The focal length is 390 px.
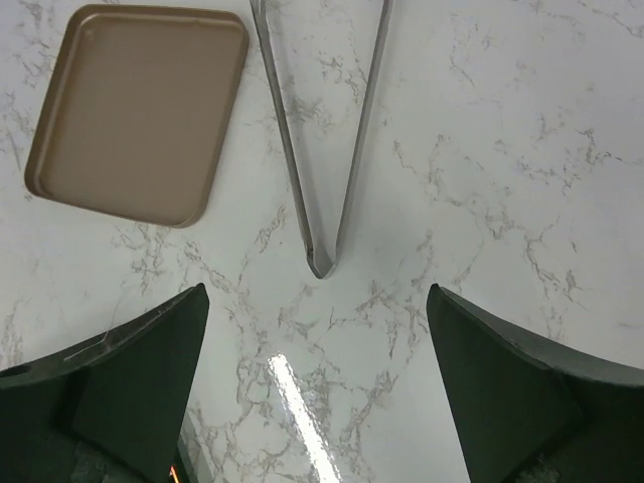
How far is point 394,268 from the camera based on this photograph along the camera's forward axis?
27.7 centimetres

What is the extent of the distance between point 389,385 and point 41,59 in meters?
0.442

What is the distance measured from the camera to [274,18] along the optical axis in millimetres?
328

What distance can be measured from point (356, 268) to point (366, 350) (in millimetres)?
58

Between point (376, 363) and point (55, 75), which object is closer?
point (376, 363)

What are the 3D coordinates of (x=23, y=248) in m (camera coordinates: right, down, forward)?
(-0.274, 0.005, 0.360)

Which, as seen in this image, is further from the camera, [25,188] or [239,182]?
[25,188]

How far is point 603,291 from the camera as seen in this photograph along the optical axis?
245 mm

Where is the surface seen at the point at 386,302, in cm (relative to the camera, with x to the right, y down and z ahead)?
(4.7, 4.2, 27.6)

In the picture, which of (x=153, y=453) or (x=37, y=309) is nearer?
(x=153, y=453)

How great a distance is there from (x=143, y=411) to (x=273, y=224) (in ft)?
0.702

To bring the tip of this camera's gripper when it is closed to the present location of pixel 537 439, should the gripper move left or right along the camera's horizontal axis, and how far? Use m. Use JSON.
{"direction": "right", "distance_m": 0.044}

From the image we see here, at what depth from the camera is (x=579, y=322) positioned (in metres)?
0.246

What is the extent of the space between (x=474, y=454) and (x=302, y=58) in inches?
11.80

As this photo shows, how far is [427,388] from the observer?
10.32 inches

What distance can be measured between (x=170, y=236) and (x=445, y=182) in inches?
8.66

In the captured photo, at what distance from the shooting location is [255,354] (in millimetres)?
293

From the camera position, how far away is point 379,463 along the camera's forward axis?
0.864ft

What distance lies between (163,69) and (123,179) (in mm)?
104

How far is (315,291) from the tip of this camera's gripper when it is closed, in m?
0.141

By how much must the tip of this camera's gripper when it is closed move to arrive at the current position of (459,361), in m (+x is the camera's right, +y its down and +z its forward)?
(0.043, 0.015, -0.032)

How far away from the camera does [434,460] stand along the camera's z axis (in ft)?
0.838

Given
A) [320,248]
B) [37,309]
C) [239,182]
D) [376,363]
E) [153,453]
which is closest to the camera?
[153,453]

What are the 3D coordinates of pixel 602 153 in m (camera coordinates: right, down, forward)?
(0.185, -0.058, 0.255)

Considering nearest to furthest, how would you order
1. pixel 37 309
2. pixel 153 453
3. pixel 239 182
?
pixel 153 453
pixel 239 182
pixel 37 309

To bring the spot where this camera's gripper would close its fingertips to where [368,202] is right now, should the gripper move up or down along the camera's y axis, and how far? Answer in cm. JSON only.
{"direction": "up", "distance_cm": 5.0}

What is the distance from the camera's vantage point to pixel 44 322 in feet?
1.126
